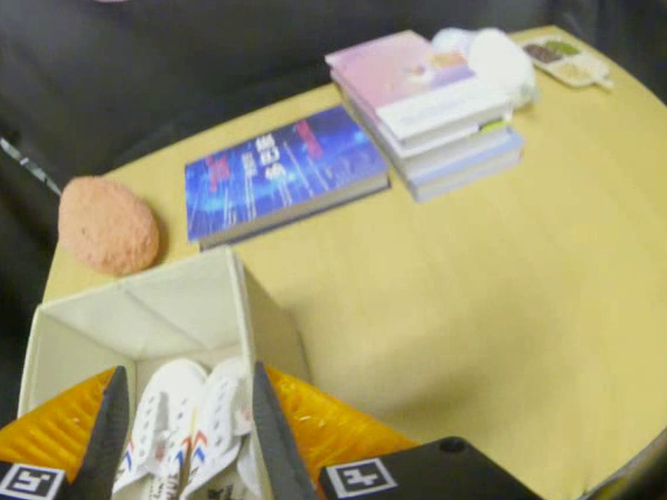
### Which is farther from the spot the photo was taken from, the open storage box at pixel (143, 326) or the surface at (432, 115)? Tell me briefly.
the surface at (432, 115)

### closer one? the surface at (39, 498) / the surface at (422, 250)
Tell me briefly.
The surface at (39, 498) sits closer.

### What's the depth to the surface at (13, 43)? A rough figure will do. Tell me briefly.
Roughly 419 mm from the viewpoint.

### I need the actual distance from the surface at (422, 250) to the open storage box at pixel (143, 326), not the on-screen one. A rough figure will do. Tell me briefly.
Somewhere around 296 mm.

### Find the distance between the surface at (486, 174) and the camera. A rough figure will do. Tell me briefly.
Somewhere near 449 mm.

